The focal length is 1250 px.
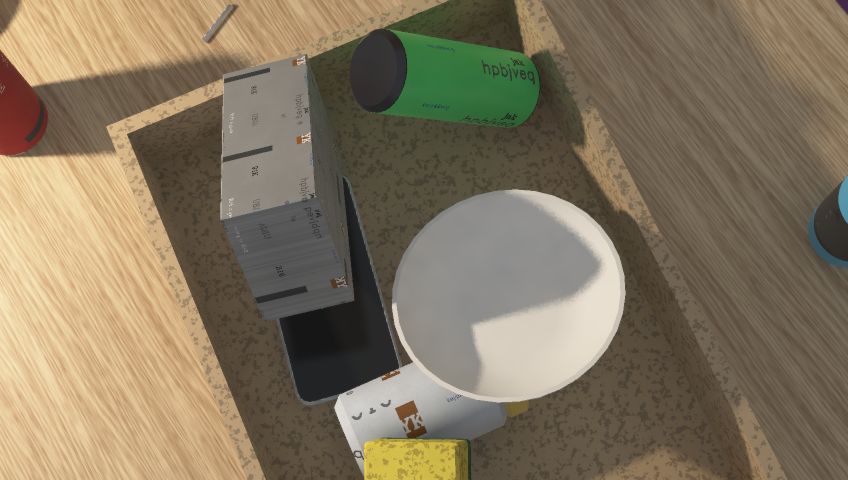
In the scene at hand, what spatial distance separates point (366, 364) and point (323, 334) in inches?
1.42

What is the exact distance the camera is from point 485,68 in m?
0.821

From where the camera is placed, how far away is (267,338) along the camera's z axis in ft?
2.823

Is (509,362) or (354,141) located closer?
(509,362)

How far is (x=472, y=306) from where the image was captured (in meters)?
0.810

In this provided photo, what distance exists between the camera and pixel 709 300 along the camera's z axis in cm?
86.4

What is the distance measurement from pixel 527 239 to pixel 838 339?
230mm

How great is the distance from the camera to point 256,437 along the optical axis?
0.816 metres

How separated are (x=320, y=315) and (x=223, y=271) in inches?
3.05

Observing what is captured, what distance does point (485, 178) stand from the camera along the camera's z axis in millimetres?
888

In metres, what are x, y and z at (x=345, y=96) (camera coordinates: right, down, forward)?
(-0.057, -0.104, 0.907)

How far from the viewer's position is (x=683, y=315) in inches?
31.01

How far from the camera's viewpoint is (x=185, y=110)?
831 millimetres

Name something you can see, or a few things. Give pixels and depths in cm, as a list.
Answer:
- box (284, 189): 72.9 cm
- can (443, 79): 79.4 cm

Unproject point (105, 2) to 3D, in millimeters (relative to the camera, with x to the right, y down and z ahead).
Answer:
(-238, -177, 935)

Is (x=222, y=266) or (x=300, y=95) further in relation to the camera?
(x=222, y=266)

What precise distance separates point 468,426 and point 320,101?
0.239 metres

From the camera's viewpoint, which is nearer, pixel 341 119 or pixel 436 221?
pixel 436 221
